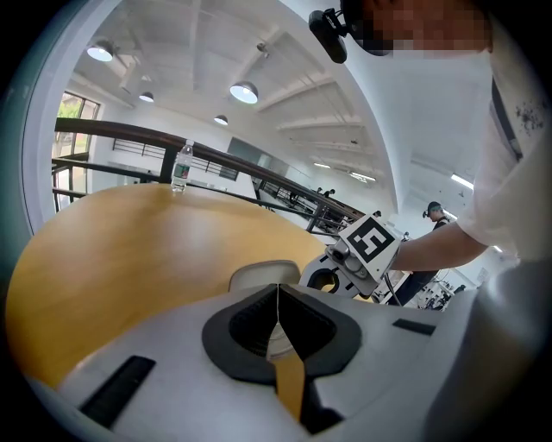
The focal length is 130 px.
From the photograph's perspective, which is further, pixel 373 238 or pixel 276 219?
pixel 276 219

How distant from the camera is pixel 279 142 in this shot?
5869 millimetres

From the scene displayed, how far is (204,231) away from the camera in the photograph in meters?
0.334

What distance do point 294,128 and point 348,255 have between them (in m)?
6.145

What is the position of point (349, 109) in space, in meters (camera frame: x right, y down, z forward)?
(1.921, -2.931, 2.563)

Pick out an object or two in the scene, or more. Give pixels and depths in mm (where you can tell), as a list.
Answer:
- lid (261, 274)
- water bottle (180, 167)
- dark railing (216, 155): 626 mm

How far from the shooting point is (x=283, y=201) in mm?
5406

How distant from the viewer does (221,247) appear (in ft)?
1.014

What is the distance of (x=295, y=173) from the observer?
22.112 ft

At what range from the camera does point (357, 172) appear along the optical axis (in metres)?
5.161

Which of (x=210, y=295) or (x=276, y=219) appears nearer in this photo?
(x=210, y=295)

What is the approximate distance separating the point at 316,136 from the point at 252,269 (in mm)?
6044

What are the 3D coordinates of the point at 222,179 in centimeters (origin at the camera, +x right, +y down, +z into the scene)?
(-234.2, -177.0, 528.5)

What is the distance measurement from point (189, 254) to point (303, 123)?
18.489 feet

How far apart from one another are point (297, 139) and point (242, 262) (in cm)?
672.2

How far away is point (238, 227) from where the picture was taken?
44.2 centimetres

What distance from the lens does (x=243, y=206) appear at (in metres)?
0.671

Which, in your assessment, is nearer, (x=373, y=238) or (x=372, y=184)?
(x=373, y=238)
